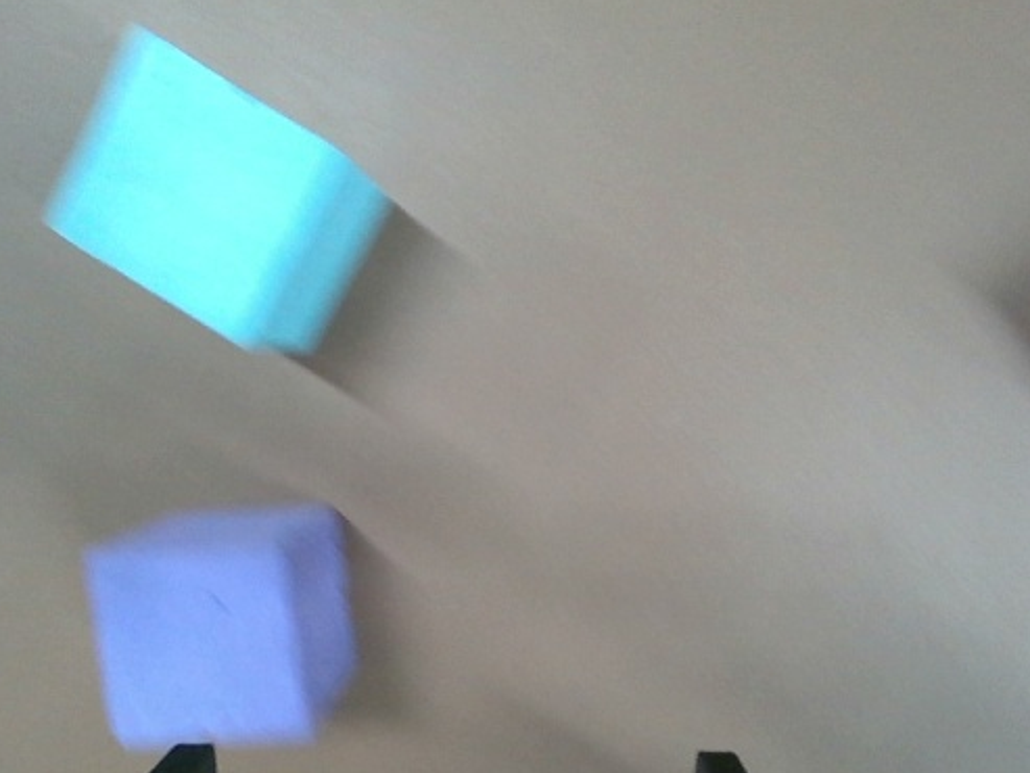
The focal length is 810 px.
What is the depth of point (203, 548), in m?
0.239
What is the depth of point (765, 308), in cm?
26.2
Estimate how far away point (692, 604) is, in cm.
28.0
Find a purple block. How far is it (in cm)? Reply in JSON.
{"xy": [220, 606], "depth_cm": 23.1}
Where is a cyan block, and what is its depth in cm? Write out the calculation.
Position in the image: (193, 189)
Endpoints: (157, 293), (270, 110)
Span in the image = sqrt((270 - 157)^2 + (293 - 110)^2) = 215 px
Actual span ≈ 5.6 cm
Depth = focal length * actual span / span in the image = 810 * 5.6 / 215 = 21.1 cm
